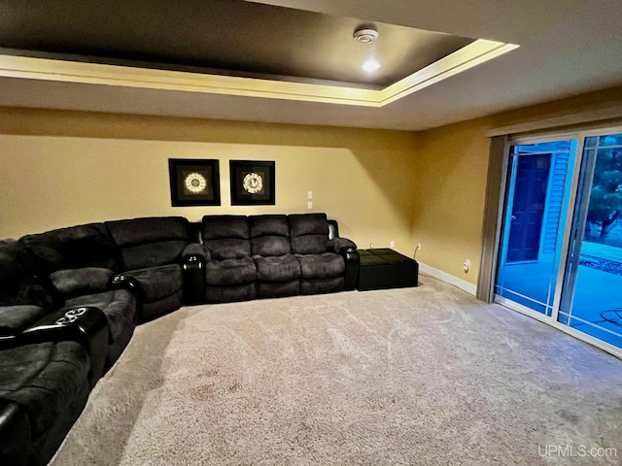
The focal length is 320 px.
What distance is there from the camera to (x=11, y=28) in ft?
8.01

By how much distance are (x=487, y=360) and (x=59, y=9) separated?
4.12 m

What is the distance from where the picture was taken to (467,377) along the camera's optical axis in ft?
7.90

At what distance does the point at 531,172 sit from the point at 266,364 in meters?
3.59

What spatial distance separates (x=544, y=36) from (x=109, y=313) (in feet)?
11.5

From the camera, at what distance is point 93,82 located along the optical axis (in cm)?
272

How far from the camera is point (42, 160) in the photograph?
386cm

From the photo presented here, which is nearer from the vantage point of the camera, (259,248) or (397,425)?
(397,425)

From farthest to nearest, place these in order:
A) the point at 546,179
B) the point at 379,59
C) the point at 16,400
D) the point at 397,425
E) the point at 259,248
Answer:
the point at 259,248 → the point at 546,179 → the point at 379,59 → the point at 397,425 → the point at 16,400

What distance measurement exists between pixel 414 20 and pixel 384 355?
2.39 meters

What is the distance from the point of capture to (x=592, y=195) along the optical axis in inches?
119

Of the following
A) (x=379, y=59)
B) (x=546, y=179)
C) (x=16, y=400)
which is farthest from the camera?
(x=546, y=179)

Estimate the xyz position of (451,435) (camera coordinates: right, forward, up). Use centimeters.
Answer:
(83, 186, -119)

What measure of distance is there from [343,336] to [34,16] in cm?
348

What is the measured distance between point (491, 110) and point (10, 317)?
185 inches

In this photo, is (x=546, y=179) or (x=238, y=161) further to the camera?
(x=238, y=161)

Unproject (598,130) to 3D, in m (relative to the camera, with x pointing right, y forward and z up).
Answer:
(2.59, 2.85, 0.92)

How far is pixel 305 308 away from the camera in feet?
12.1

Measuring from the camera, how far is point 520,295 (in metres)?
3.80

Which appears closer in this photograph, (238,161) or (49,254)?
(49,254)

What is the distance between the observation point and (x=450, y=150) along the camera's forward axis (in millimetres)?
4574

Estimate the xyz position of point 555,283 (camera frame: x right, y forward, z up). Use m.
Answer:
(2.60, 3.36, -0.54)

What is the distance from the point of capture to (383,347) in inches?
111
